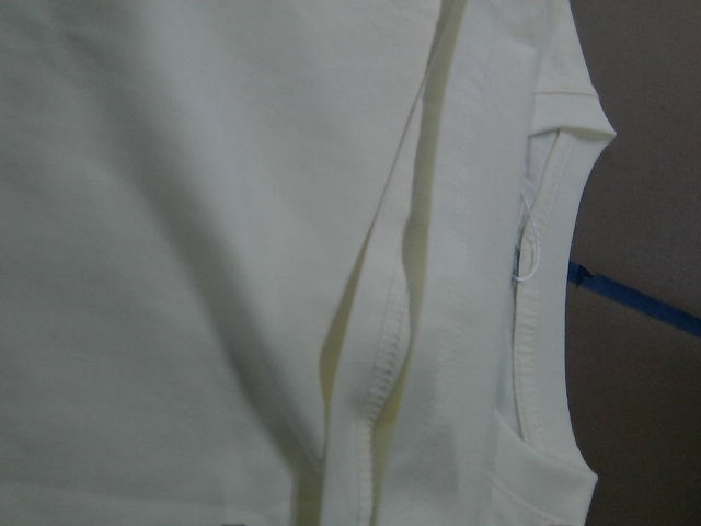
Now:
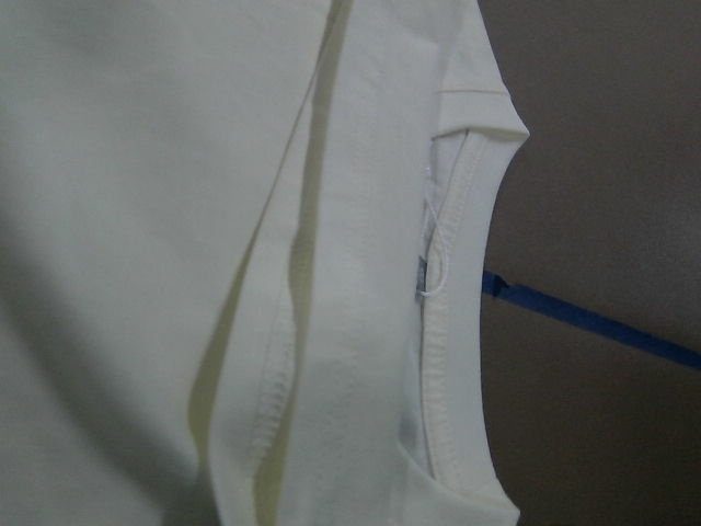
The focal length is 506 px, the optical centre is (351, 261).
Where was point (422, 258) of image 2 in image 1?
[516, 246]
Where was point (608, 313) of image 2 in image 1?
[683, 308]
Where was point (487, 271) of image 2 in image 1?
[572, 261]
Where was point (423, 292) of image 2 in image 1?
[516, 277]
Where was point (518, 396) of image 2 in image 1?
[596, 377]
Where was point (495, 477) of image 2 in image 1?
[576, 445]
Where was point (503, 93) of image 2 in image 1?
[591, 95]
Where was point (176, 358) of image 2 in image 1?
[316, 316]
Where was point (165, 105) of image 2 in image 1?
[306, 101]
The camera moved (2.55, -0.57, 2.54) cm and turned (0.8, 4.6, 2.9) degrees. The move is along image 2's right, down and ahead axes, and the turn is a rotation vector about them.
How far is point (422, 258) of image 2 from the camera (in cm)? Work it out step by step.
Match in image 1: (516, 246)
Lens distortion: small
Without the rotation = (516, 246) rotated by (-0.8, -4.6, -2.9) degrees = (471, 246)
Shift in x = 471 - 422 = 49 px
Pixels from centre = 471 - 351 = 120 px
Depth = (focal length × move right - pixels from centre × move ahead) / shift = (506 × 2.55 - 120 × 2.54) / 49 = (1290.3 - 304.8) / 49 = 985.5 / 49 = 20.1 cm
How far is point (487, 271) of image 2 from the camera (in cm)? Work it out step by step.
Match in image 1: (572, 261)
Lens distortion: small
Without the rotation = (572, 261) rotated by (-0.8, -4.6, -2.9) degrees = (525, 258)
Shift in x = 525 - 487 = 38 px
Pixels from centre = 525 - 351 = 174 px
Depth = (focal length × move right - pixels from centre × move ahead) / shift = (506 × 2.55 - 174 × 2.54) / 38 = (1290.3 - 441.96) / 38 = 848.34 / 38 = 22.3 cm
